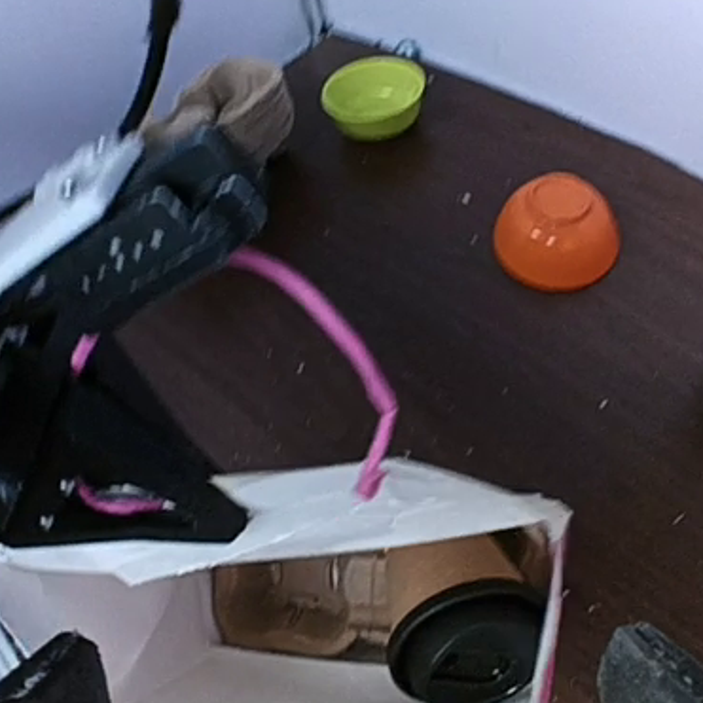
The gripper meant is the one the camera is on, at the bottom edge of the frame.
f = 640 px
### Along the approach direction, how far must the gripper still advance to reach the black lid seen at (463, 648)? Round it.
14 centimetres

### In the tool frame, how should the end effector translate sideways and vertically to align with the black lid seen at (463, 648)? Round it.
Right 6 centimetres; down 17 centimetres

